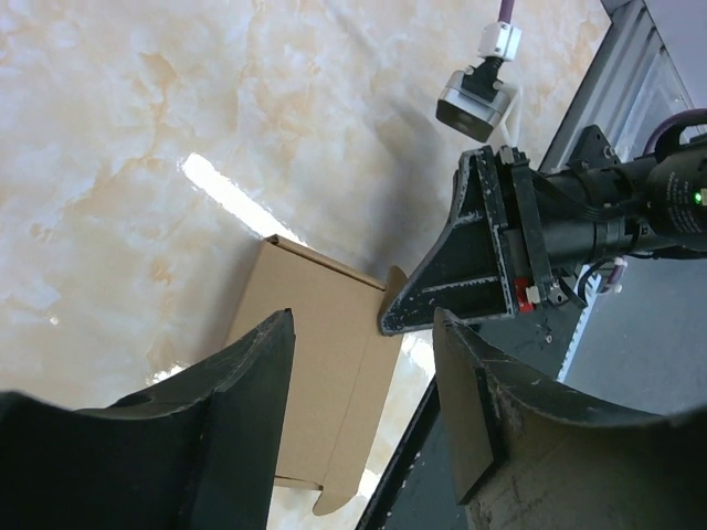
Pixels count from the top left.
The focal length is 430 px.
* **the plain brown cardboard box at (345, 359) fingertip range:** 12.4 centimeters
